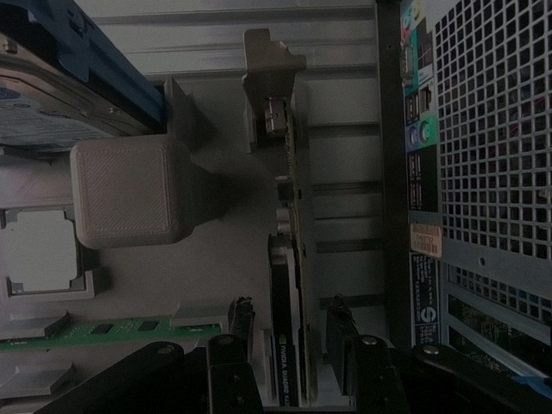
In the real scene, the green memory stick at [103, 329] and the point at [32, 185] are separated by 105 mm, point to point.
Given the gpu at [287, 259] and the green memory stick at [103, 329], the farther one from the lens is the green memory stick.
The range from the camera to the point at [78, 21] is 100 mm.
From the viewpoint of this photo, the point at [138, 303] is 227 mm away.
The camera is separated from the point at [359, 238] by 236 mm.
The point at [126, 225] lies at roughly 87 mm from the camera.
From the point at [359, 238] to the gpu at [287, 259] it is 97 mm.
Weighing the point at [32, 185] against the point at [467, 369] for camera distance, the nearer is the point at [467, 369].
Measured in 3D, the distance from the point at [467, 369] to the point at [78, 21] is 147 mm.
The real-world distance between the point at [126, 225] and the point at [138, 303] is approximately 161 mm.
